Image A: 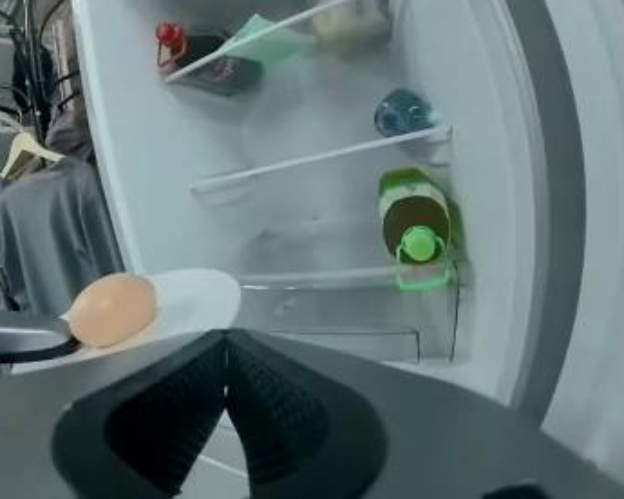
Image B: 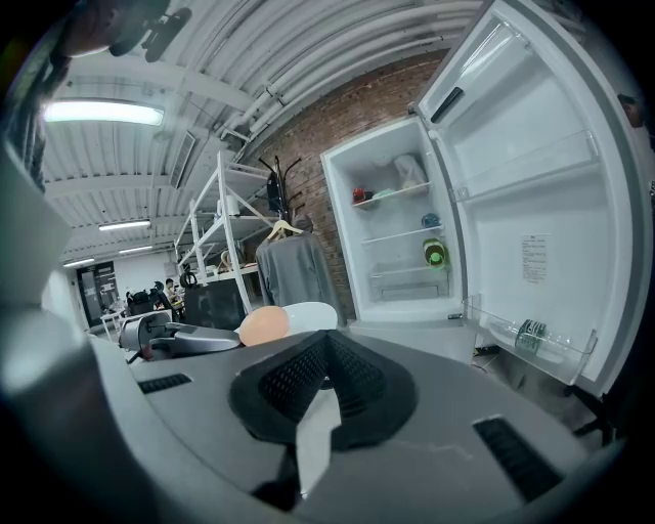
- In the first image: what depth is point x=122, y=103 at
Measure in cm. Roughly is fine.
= 29
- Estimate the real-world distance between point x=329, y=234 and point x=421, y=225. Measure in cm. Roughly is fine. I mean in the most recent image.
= 75
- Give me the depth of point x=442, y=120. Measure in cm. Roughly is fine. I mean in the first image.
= 36
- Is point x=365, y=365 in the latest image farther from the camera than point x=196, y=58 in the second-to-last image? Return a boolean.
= False
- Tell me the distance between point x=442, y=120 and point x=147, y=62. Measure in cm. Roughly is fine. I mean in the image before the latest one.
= 46
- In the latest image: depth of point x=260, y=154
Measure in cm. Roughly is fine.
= 167
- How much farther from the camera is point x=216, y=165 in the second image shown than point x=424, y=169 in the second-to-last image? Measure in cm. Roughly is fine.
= 122
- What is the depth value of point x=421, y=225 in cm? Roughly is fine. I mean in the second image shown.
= 86
